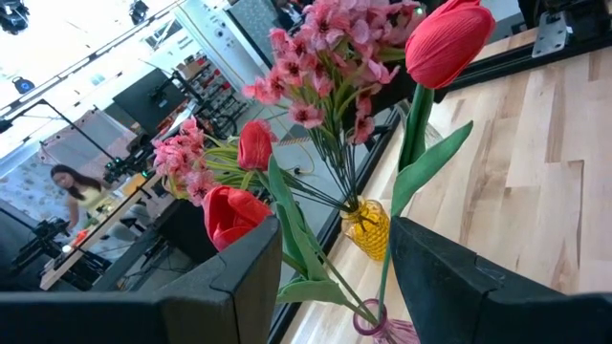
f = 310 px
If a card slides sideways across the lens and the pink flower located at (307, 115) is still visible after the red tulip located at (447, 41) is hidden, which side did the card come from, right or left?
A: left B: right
B
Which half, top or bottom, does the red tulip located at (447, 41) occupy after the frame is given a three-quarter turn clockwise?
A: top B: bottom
A
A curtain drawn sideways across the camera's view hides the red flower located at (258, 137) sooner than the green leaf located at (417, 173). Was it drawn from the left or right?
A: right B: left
B
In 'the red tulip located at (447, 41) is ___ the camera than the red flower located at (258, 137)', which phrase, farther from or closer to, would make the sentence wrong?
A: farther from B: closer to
A
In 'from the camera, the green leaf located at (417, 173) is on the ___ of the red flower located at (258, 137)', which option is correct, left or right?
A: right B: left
A
